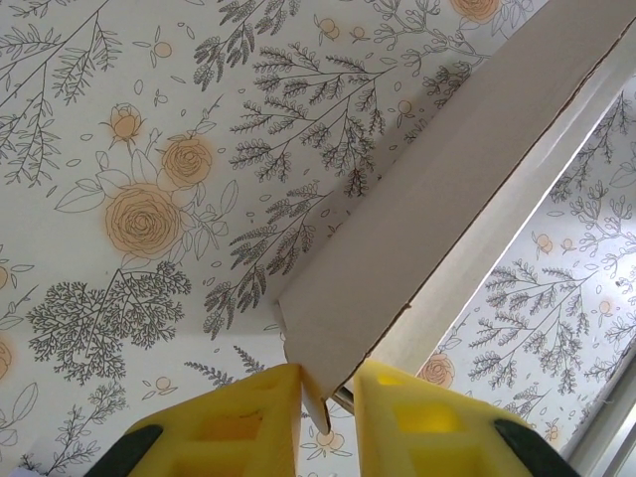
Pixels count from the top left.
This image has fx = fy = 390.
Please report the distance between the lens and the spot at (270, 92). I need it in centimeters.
23.1 centimeters
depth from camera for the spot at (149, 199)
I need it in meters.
0.216 meters
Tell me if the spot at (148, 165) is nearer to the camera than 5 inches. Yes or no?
No
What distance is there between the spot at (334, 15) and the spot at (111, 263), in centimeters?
19.9 centimeters
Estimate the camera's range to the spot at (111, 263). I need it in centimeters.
21.1 centimeters
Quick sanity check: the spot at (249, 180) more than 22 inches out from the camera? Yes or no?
No
